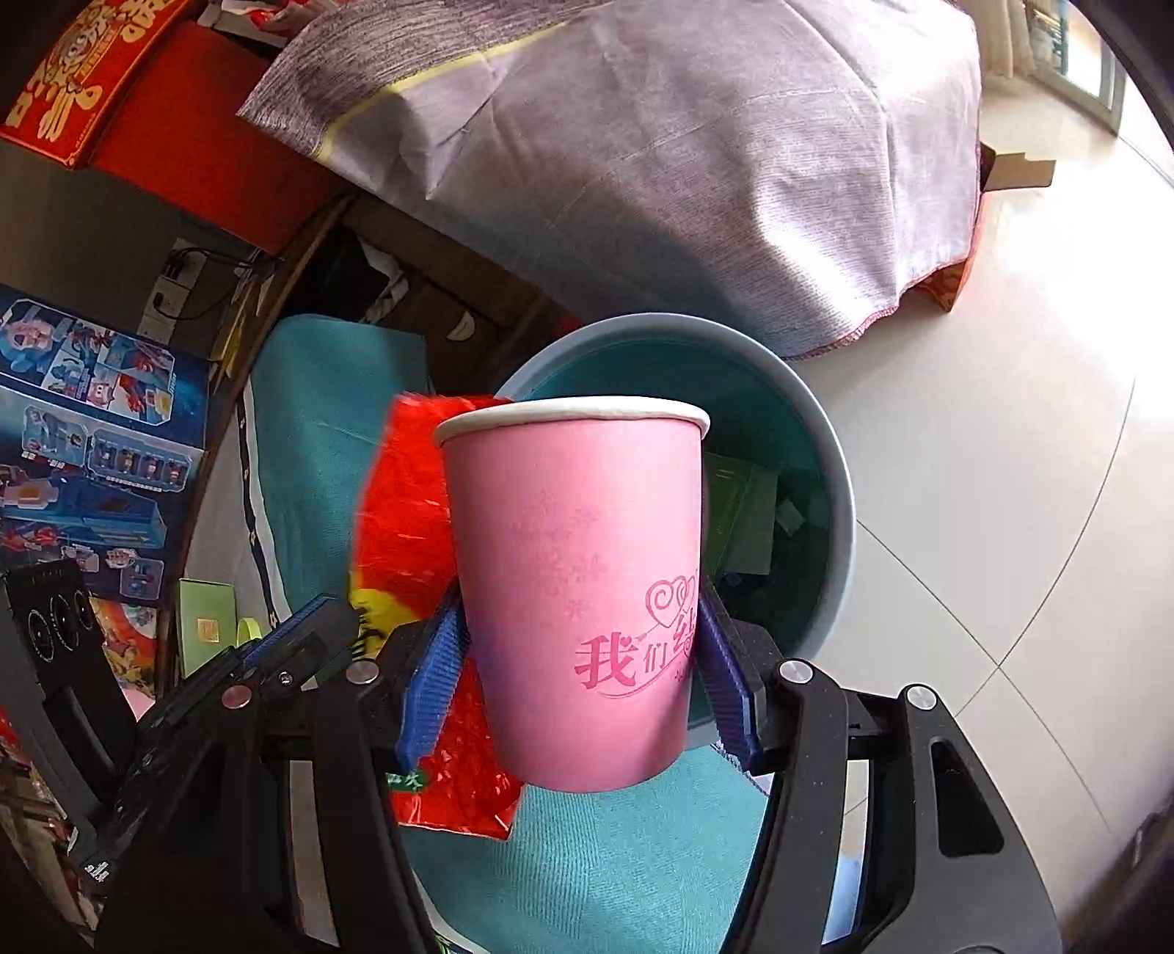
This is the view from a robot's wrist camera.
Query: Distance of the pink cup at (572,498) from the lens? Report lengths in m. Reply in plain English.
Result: The pink cup at (572,498) lies at roughly 0.080 m from the camera.
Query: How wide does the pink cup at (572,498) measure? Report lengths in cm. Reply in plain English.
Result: For the pink cup at (572,498), the width is 5.1 cm.
